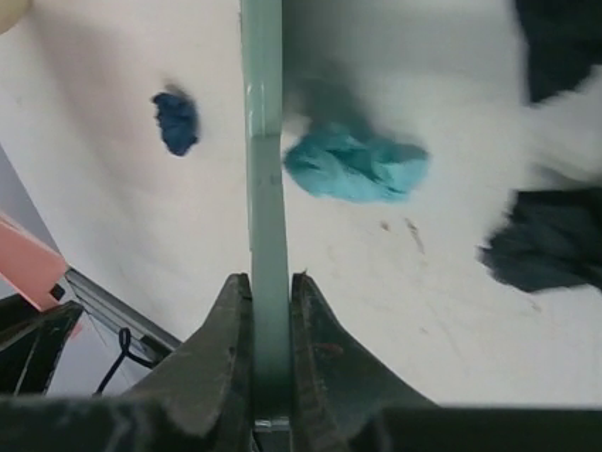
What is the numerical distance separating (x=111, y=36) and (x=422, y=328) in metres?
0.245

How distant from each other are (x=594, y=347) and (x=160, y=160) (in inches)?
11.27

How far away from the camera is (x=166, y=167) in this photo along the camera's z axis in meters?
0.411

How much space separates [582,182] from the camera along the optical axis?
0.194m

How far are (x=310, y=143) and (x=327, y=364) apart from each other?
0.545ft

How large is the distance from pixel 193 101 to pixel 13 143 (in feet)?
1.395

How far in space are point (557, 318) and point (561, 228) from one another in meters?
0.056

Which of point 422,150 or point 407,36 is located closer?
point 407,36

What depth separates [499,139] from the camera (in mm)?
207

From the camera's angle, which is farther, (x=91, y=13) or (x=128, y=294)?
(x=128, y=294)

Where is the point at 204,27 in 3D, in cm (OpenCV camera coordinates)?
(-4.6, -9.5, 28.9)

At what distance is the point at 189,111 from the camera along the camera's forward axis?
338 mm

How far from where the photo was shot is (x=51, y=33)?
1.375 feet

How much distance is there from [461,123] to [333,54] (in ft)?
0.192

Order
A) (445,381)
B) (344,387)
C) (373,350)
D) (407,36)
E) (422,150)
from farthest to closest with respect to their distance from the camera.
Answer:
(373,350), (445,381), (422,150), (407,36), (344,387)

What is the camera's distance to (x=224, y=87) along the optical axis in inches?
12.05

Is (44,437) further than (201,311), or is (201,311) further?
(201,311)

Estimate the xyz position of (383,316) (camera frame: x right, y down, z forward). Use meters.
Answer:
(0.043, 0.047, 0.323)

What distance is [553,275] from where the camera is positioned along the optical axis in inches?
8.53

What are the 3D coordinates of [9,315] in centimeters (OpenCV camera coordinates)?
(-20.7, 6.3, 42.5)

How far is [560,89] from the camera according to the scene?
0.152m

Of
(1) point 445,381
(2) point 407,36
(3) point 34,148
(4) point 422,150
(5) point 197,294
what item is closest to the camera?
(2) point 407,36

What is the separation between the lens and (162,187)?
0.436m
